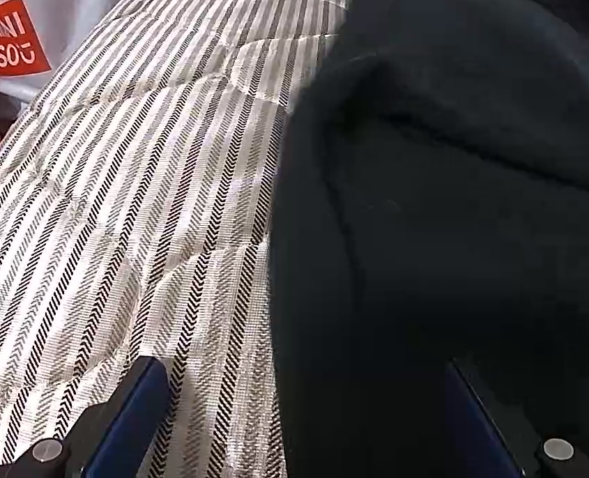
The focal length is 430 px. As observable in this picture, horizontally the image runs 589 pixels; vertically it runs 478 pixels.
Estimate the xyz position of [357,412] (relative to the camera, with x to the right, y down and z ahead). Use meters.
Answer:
(0.017, 0.047, 0.111)

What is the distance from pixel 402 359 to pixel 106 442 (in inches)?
3.32

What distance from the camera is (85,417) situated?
8.2cm

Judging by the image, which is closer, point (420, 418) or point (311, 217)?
point (420, 418)

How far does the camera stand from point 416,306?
0.433 feet

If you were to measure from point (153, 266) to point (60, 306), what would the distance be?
35 millimetres

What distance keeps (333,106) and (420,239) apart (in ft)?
0.23

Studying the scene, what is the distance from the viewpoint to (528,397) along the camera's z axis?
0.390ft

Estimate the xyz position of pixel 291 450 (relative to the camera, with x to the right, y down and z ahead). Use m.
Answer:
(-0.001, 0.056, 0.105)

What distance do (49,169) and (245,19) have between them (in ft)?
0.52

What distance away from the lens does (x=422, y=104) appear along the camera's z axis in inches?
7.24

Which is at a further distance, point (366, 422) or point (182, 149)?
point (182, 149)

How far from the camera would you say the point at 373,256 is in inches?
5.56

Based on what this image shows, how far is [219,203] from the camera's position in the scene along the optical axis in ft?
0.52

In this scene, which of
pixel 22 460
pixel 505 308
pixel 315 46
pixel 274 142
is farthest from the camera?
pixel 315 46

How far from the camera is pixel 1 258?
0.444 feet

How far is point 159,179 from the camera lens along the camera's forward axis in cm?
16.5

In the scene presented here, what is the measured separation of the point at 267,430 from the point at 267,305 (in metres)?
0.04

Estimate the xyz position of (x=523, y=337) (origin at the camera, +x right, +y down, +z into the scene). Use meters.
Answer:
(0.077, 0.033, 0.130)

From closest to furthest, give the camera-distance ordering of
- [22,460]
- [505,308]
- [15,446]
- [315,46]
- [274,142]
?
[22,460]
[15,446]
[505,308]
[274,142]
[315,46]

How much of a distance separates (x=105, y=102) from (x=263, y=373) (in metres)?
0.15

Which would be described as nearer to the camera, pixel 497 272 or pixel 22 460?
pixel 22 460

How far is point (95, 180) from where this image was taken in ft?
0.53
